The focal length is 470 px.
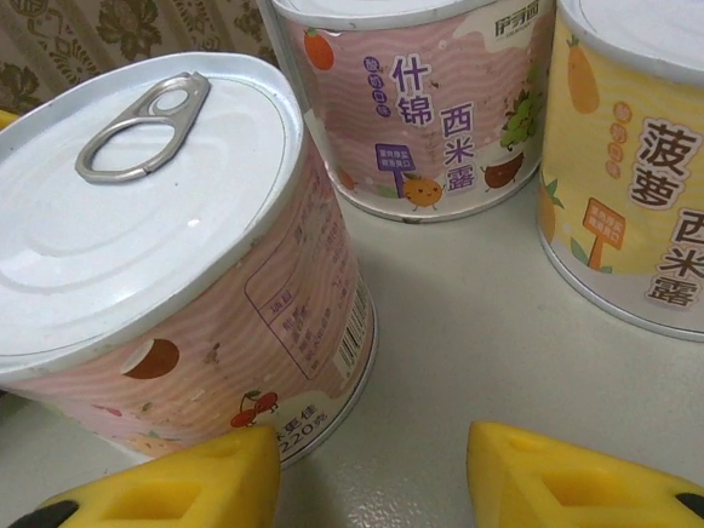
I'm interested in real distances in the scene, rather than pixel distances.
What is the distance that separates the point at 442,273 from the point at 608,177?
5.1cm

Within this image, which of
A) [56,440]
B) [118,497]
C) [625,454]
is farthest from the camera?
[56,440]

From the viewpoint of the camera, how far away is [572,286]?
4.61 inches

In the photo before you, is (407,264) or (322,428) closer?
(322,428)

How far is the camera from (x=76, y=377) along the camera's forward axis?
2.41 inches

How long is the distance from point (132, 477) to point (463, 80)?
0.329 ft

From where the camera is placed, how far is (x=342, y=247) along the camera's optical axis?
94mm

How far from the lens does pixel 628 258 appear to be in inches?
3.78

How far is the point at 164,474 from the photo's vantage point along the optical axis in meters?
0.07

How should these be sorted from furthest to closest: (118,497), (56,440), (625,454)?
(56,440), (625,454), (118,497)

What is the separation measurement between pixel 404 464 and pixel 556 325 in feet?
0.16

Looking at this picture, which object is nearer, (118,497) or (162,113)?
(118,497)

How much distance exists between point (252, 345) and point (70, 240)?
0.108 ft

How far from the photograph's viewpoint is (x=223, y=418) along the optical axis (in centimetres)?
8.1

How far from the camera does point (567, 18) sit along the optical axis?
0.08m

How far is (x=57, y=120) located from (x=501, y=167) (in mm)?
108

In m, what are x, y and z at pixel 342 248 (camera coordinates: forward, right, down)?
(0.094, -0.002, -0.003)

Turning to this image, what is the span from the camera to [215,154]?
0.08m

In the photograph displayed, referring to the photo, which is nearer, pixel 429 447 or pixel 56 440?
pixel 429 447

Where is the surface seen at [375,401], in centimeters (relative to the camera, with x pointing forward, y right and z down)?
(11.1, 0.5, 3.2)

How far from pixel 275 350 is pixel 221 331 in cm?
1.3

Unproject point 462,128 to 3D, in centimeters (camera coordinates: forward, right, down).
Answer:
(11.6, 2.7, -3.3)

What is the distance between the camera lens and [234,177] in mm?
74
